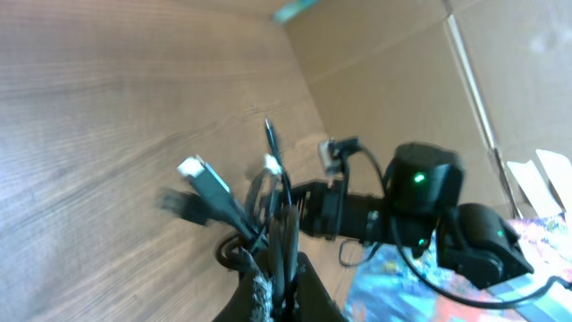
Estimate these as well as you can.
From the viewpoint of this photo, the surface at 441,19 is 78.4cm away.
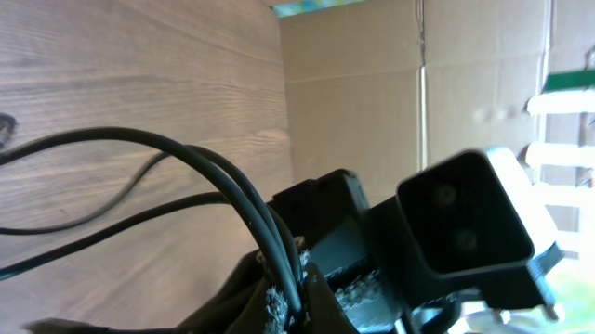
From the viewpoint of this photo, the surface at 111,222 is 41.1cm away.
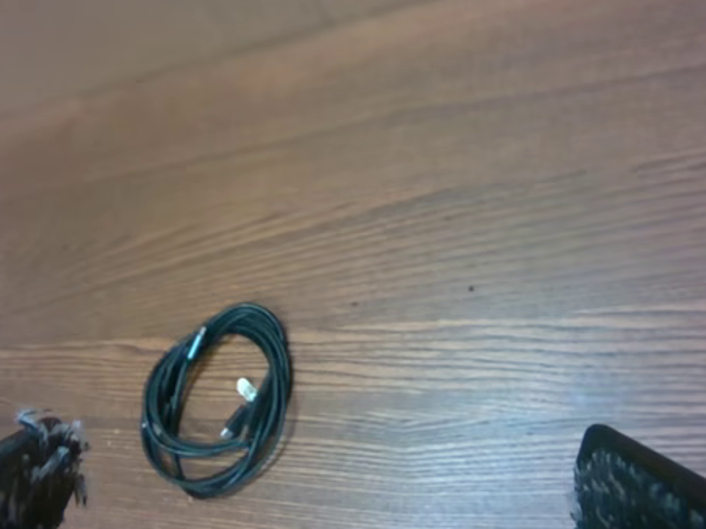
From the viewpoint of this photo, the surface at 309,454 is 37.4cm away.
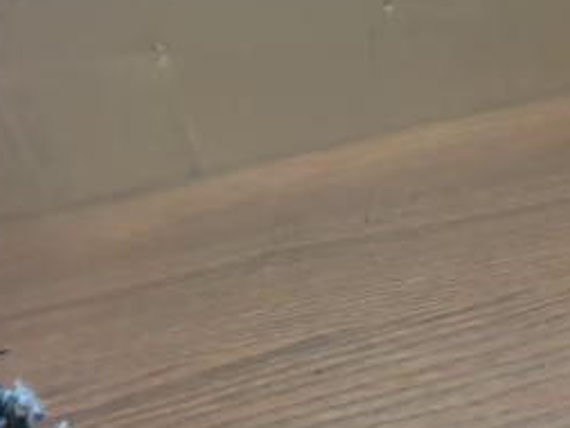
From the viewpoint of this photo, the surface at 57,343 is 50.1cm away.
